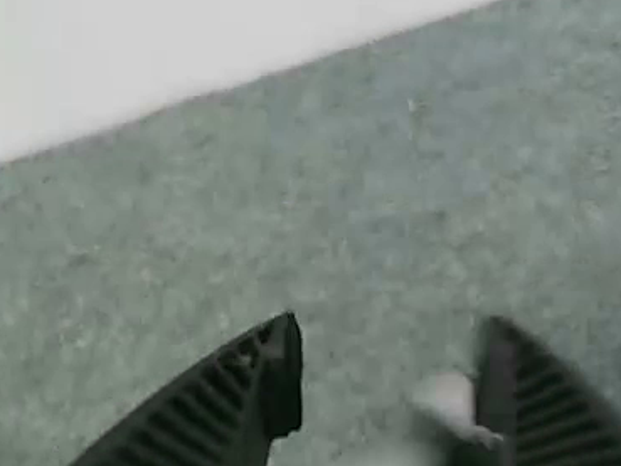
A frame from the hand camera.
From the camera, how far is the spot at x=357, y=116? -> 0.387 m
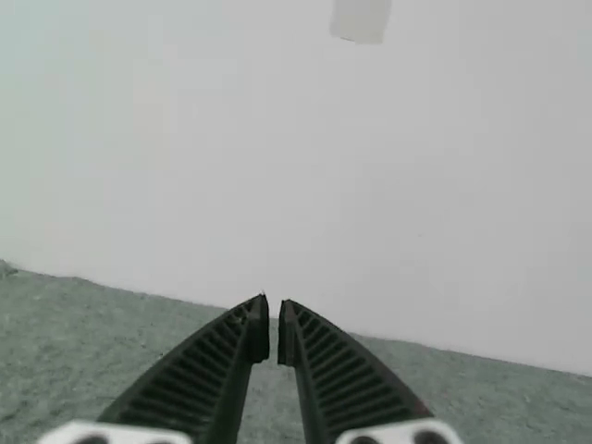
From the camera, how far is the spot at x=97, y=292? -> 0.508 m
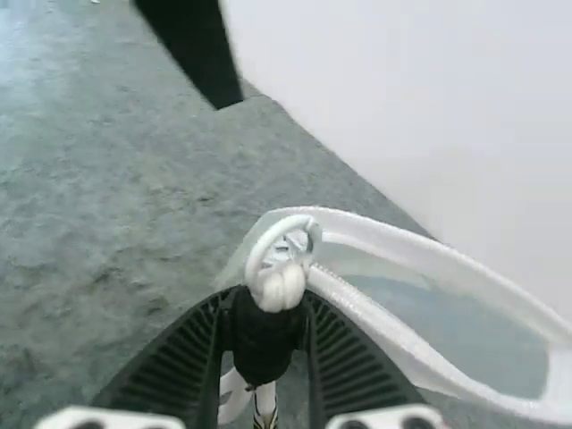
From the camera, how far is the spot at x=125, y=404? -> 0.079 m
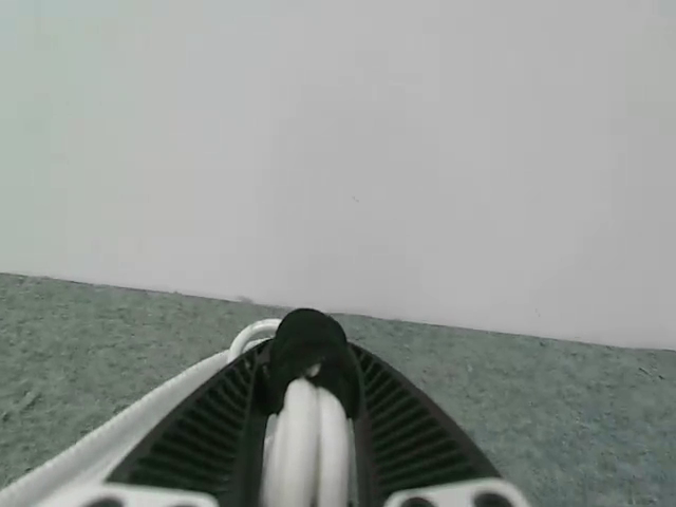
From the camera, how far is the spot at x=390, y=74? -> 0.392 m
